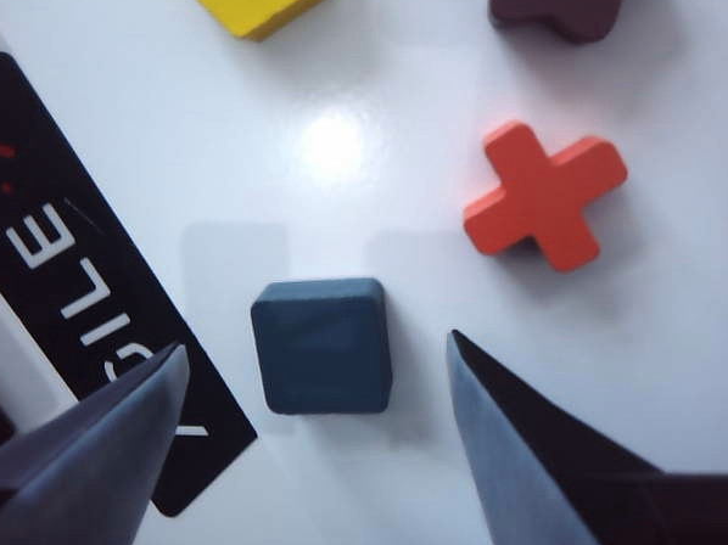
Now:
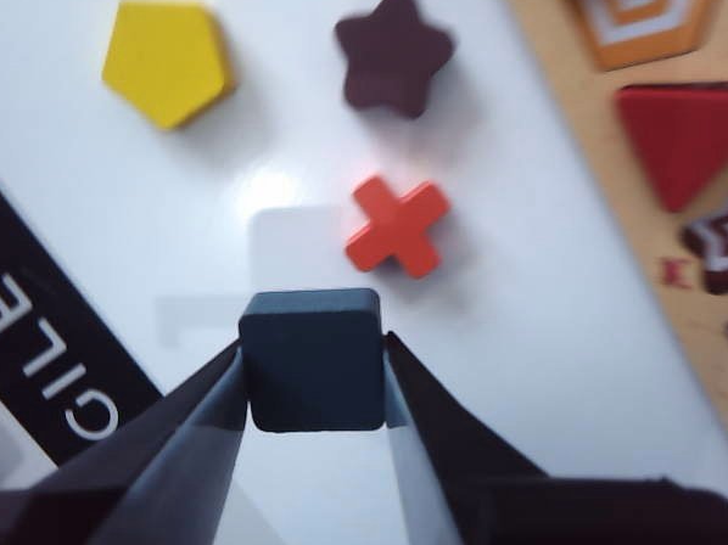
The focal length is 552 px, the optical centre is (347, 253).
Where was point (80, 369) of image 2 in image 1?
[124, 319]
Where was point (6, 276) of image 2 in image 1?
[47, 206]
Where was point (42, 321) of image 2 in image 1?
[84, 261]
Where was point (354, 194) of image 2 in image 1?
[487, 145]
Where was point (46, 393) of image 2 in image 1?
[85, 339]
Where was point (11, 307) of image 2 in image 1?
[52, 240]
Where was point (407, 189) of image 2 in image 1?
[561, 145]
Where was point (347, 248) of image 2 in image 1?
[466, 221]
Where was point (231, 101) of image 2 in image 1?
[330, 5]
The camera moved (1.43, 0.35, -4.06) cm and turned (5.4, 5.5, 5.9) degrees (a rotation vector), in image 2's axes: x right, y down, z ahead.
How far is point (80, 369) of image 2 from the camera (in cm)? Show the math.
In image 1: (124, 319)
Lens distortion: small
Corrected for the turn = (124, 319) rotated by (-5.4, -5.5, -5.9) degrees = (66, 404)
Shift in y = 404 - 369 = 35 px
Pixels from centre = 404 - 253 = 151 px
Depth = (focal length × move down - pixels from centre × move ahead) / shift = (552 × 0.35 - 151 × (-4.06)) / 35 = (193.2 - (-613.06)) / 35 = 806.26 / 35 = 23.0 cm
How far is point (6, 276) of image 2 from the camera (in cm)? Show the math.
In image 1: (47, 206)
Lens distortion: small
Corrected for the turn = (47, 206) rotated by (-5.4, -5.5, -5.9) degrees = (-26, 293)
Shift in x = -26 - 6 = -32 px
Pixels from centre = -26 - 347 = -373 px
Depth = (focal length × move right - pixels from centre × move ahead) / shift = (552 × 1.43 - (-373) × (-4.06)) / (-32) = (789.36 - 1514.38) / (-32) = -725.02 / (-32) = 22.7 cm
